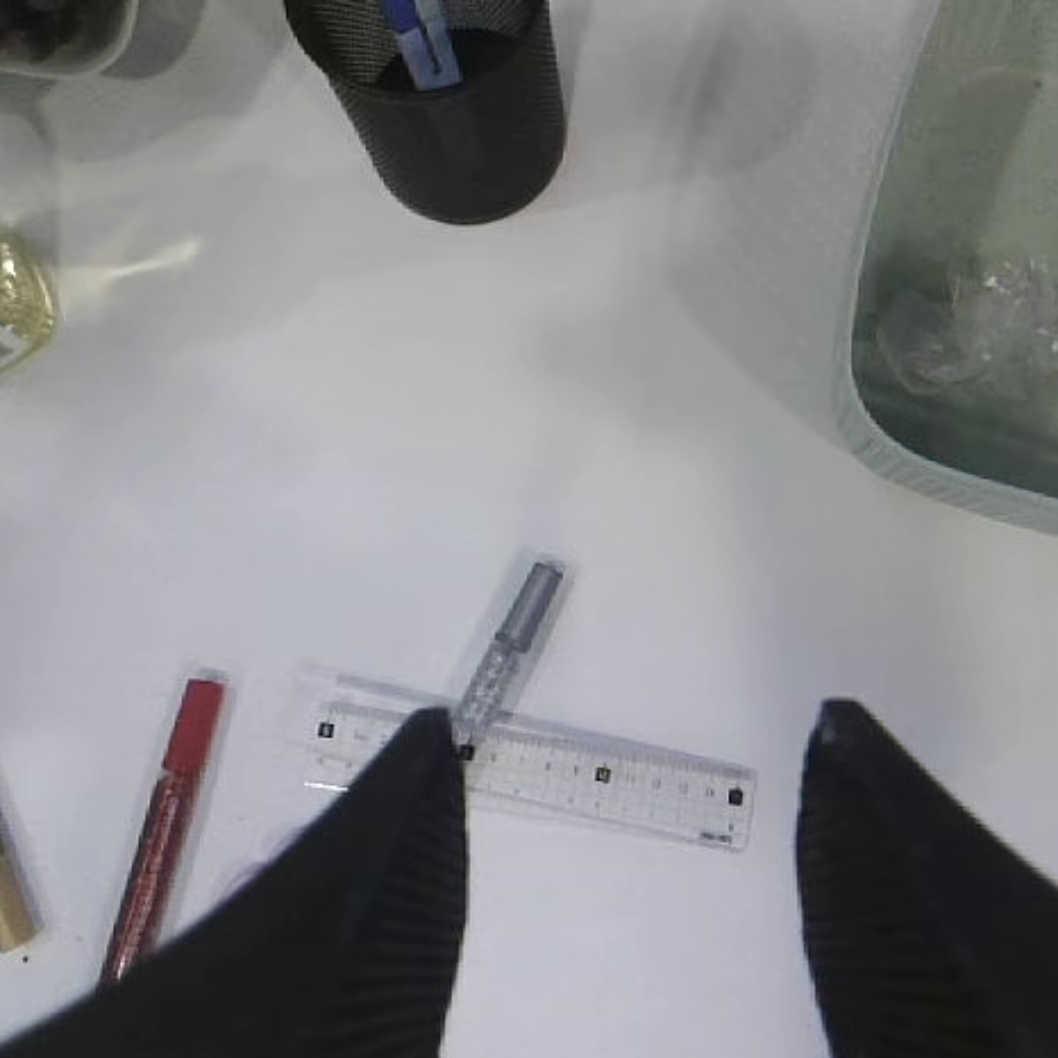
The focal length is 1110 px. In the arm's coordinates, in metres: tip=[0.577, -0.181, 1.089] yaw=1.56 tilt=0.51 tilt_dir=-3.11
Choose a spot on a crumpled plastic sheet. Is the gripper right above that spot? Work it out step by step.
Crumpled plastic sheet: pixel (993, 314)
Going straight down, the gripper lands at: (628, 636)
Offset right in the picture ≈ 0.133 m
Offset up in the picture ≈ 0.116 m
Picture right, in the arm's axes = (cos(yaw), sin(yaw)) = (cos(1.56), sin(1.56)) = (0.011, 1.000)
Picture up, in the arm's axes = (-sin(yaw), cos(yaw)) = (-1.000, 0.011)
Move = offset right × picture right + offset up × picture up = 0.133 × (0.011, 1.000) + 0.116 × (-1.000, 0.011) = (-0.115, 0.134) m
Goal = tip + move = (0.577, -0.181) + (-0.115, 0.134) = (0.462, -0.047) m
Length of the move = √((-0.115)² + 0.134²) = 0.177 m
Lined up (within 0.02 m)? 0.177 ≥ 0.02, so no
